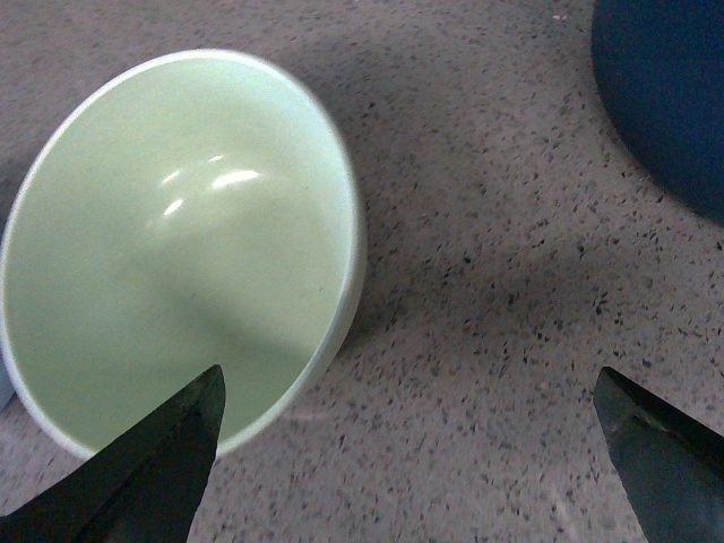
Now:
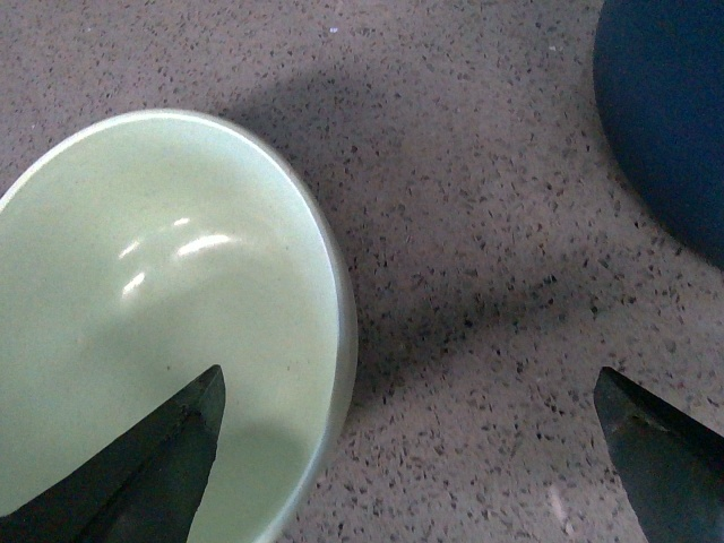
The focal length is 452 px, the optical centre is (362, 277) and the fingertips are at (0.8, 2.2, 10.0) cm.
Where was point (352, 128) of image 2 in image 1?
[371, 86]
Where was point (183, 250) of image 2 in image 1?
[217, 183]
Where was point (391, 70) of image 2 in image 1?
[409, 35]
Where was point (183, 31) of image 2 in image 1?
out of view
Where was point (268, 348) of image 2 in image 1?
[285, 277]
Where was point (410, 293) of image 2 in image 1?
[415, 233]
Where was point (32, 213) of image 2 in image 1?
[83, 143]
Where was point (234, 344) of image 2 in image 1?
[254, 272]
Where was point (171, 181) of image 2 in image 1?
[212, 115]
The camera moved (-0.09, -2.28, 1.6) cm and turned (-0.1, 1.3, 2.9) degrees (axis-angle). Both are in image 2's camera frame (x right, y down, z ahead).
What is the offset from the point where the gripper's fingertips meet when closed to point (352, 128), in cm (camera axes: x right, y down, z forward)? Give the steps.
Same point in image 1: (371, 86)
Lens distortion: small
Without the rotation = (371, 86) rotated by (0.1, -1.3, -2.9) degrees = (351, 85)
Disparity in y = 85 - 128 = -43 px
Pixels from centre = 85 - 277 = -192 px
Depth = (focal length * move down - pixels from centre * move ahead) / disparity = (452 * (-2.28) - (-192) * 1.6) / (-43) = (-1030.56 - (-307.2)) / (-43) = -723.36 / (-43) = 16.8 cm
Right of the camera = (x - centre x) * depth / focal length = (352 - 362) * 16.8 / 452 = -0.4 cm
Down from the camera = (y - centre y) * depth / focal length = (128 - 277) * 16.8 / 452 = -5.5 cm
From the fingertips = (right, down, depth) - fingertips = (-0.4, -5.5, 16.8) - (0.8, 2.2, 10.0) = (-1.2, -7.7, 6.8) cm
Would closing now pinch that exact spot? no
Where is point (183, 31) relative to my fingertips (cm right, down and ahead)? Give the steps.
Same point in image 1: out of view, so can't triangulate
Depth ~ 19.2 cm
Right of the camera ~ -7.7 cm
Down from the camera ~ -10.6 cm
From the fingertips = (right, down, depth) - fingertips = (-7.7, -10.6, 19.2) - (0.8, 2.2, 10.0) = (-8.5, -12.8, 9.2) cm
Would closing now pinch that exact spot? no
